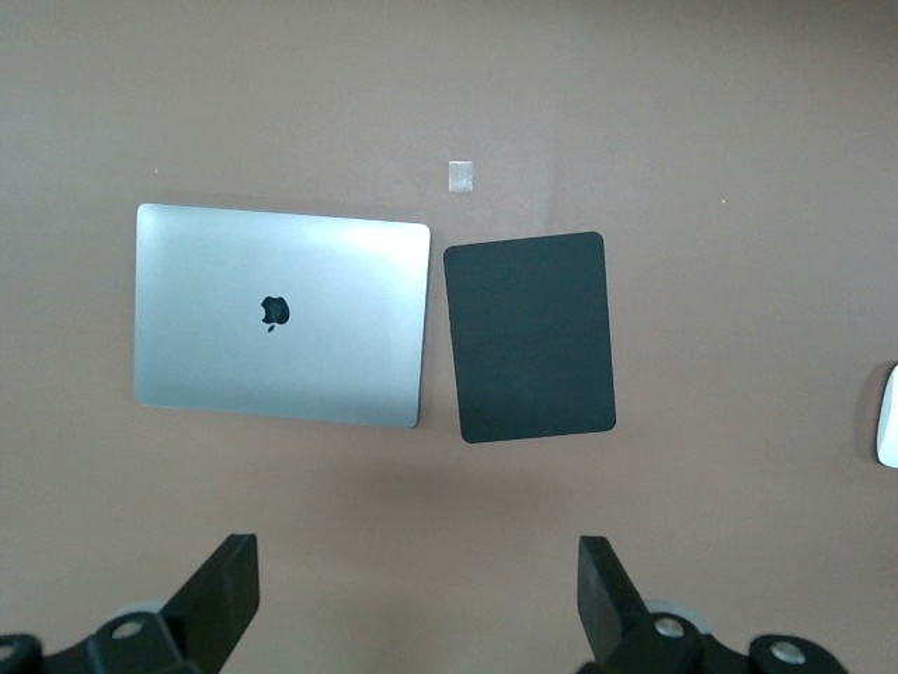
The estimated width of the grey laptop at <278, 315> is 20.9 cm.
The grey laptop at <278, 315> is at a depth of 56.0 cm.
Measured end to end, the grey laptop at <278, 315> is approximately 30.3 cm.
